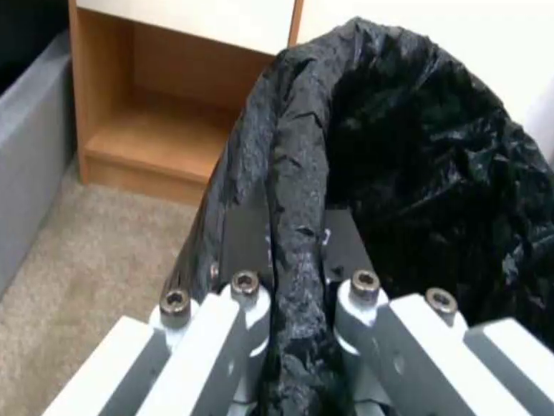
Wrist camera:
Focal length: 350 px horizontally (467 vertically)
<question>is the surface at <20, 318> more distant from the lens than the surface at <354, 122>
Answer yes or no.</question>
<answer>Yes.</answer>
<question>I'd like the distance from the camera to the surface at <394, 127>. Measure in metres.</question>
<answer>0.20 m.</answer>
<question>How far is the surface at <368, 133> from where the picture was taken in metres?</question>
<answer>0.20 m.</answer>
